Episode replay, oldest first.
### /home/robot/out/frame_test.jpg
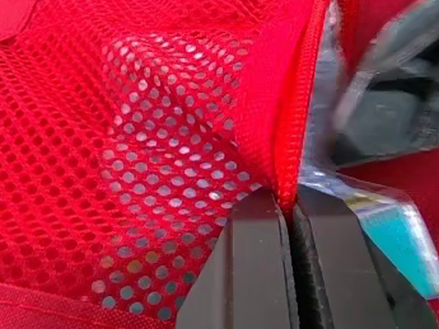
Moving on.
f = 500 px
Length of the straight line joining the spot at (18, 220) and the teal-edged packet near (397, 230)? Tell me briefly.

approx 8 centimetres

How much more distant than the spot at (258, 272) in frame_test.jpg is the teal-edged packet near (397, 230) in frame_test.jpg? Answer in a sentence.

I'd say 4 centimetres.

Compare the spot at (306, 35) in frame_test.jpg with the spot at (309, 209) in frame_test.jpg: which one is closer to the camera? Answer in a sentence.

The spot at (309, 209) in frame_test.jpg is the nearer one.

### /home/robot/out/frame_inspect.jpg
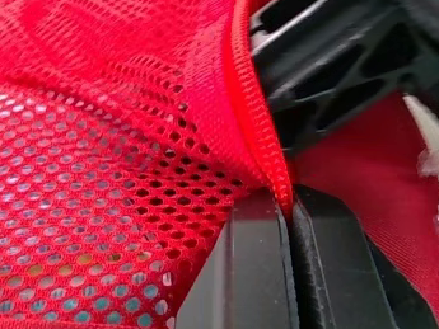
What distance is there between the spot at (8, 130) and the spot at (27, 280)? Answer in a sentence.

They're about 5 centimetres apart.

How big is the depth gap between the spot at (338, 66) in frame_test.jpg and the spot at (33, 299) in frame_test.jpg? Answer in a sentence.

I'd say 3 centimetres.

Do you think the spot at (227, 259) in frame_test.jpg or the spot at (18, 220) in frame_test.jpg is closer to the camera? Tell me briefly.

The spot at (227, 259) in frame_test.jpg, it seems.

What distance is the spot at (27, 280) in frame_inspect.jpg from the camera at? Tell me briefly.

10 centimetres from the camera.

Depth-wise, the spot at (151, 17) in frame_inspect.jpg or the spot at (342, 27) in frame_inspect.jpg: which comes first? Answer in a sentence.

That's the spot at (342, 27) in frame_inspect.jpg.

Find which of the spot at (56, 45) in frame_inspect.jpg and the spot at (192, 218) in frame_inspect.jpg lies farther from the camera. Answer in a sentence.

The spot at (56, 45) in frame_inspect.jpg is further.

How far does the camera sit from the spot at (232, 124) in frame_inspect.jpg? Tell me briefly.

Roughly 10 centimetres from the viewpoint.

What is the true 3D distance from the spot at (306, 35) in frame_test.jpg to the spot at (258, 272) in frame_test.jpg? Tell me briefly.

Close to 7 centimetres.

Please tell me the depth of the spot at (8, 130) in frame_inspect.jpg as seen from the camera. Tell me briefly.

Roughly 13 centimetres.

